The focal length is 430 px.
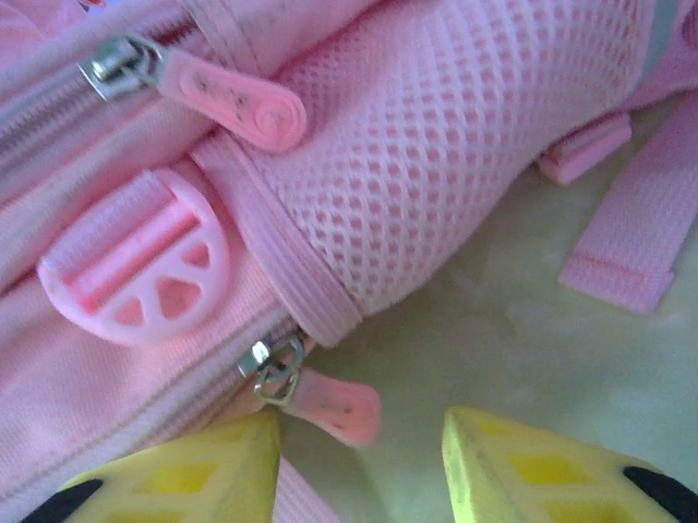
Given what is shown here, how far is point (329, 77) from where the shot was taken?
94 millimetres

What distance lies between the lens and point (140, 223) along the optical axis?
0.082 meters

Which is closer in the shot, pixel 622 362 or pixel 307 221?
pixel 307 221

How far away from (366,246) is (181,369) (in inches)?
1.70

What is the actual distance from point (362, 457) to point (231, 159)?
9.7cm

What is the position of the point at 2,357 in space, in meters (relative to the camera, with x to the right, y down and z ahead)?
(-0.070, 0.019, 0.084)

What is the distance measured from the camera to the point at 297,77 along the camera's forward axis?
0.312ft

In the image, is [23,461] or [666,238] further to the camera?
[666,238]

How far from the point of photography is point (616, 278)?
11.7cm

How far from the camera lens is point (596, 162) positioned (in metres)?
0.136

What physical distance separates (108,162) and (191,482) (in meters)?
0.061

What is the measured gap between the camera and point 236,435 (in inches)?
3.06

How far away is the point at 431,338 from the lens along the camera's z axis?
0.139 meters

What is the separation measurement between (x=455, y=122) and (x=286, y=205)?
0.037 m

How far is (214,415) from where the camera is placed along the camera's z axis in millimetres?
87

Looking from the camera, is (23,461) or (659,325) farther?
(659,325)

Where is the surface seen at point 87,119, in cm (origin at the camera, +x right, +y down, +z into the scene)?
(-5.1, -2.8, 8.1)

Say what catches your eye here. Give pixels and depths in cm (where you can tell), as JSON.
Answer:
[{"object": "mesh pocket", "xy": [458, 143]}, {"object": "round pink buckle", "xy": [136, 267], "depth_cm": 8.1}]
